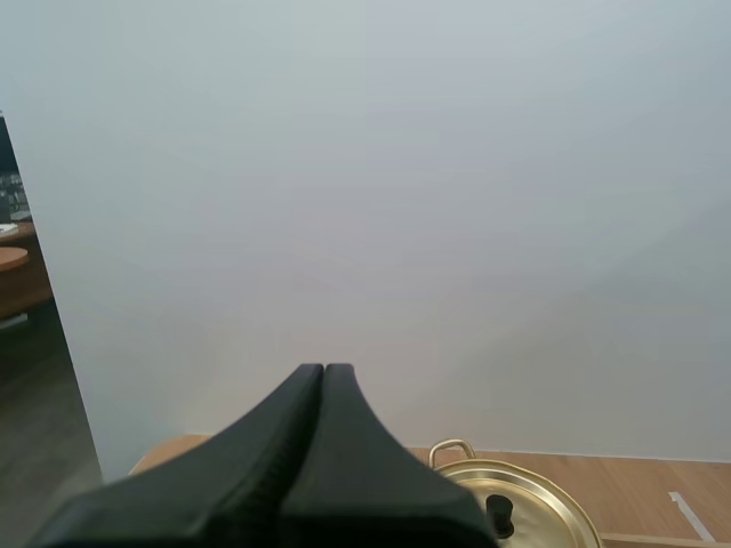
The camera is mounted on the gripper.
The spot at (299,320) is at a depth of 567 mm.
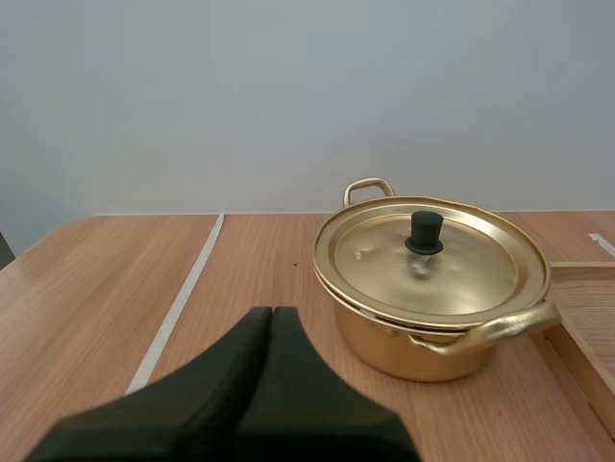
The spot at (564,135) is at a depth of 432 mm.
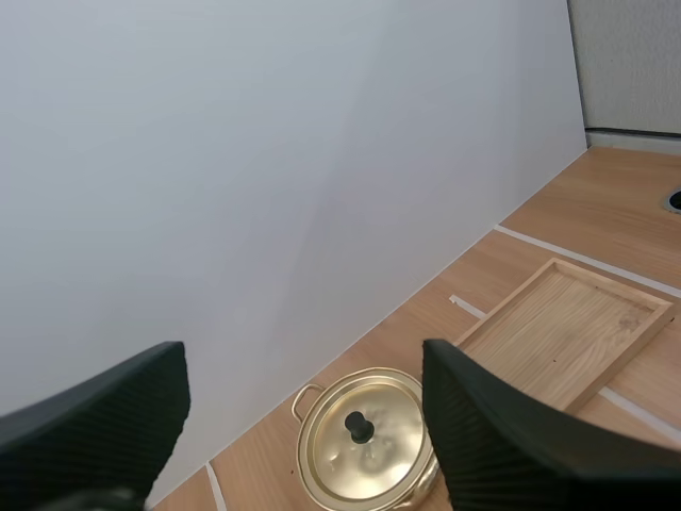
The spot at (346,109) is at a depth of 532 mm.
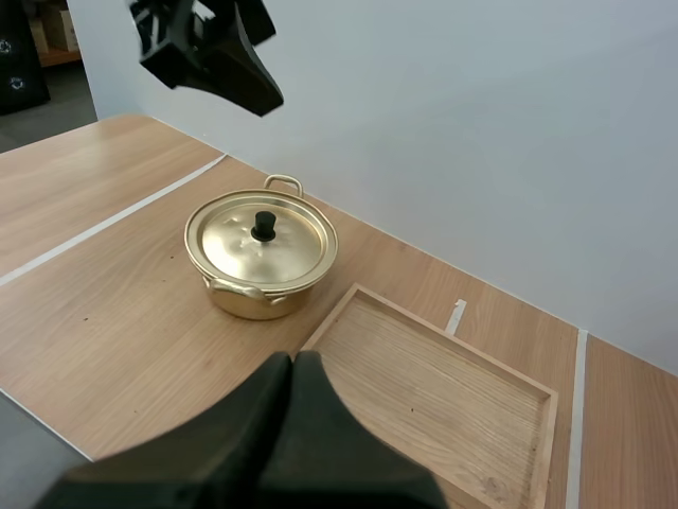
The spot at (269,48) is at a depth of 553 mm.
